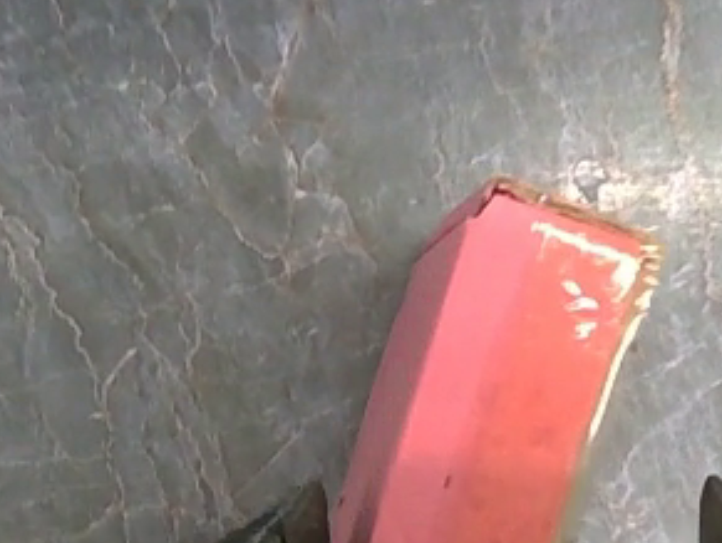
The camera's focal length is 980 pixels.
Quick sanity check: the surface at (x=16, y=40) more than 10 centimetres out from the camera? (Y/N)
Y.
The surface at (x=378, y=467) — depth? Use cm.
Roughly 14.3 centimetres from the viewpoint.
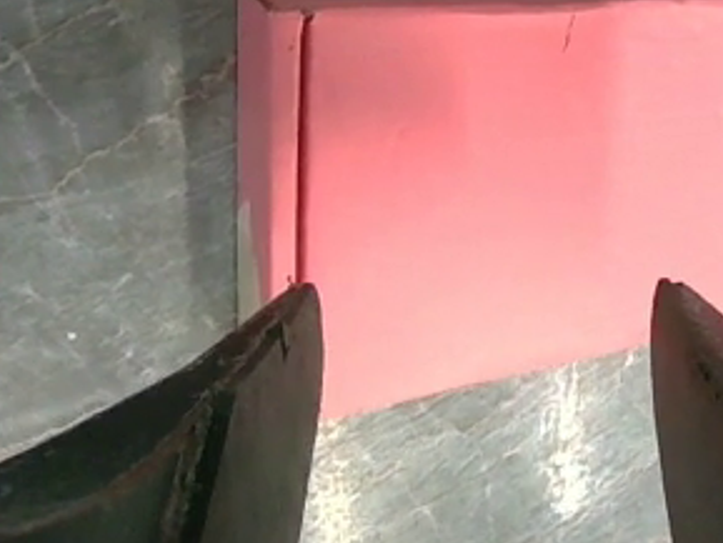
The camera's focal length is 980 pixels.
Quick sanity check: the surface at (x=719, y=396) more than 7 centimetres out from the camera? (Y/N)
Y.
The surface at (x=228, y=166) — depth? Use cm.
Roughly 18.9 centimetres from the viewpoint.
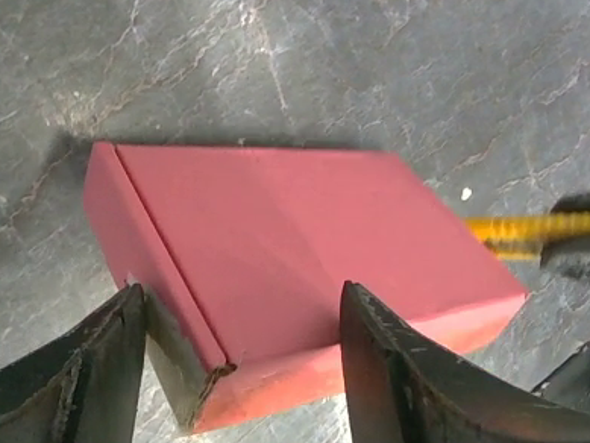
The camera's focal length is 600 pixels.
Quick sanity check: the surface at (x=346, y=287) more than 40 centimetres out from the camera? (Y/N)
N.
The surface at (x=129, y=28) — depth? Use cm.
Roughly 18.7 centimetres from the viewpoint.
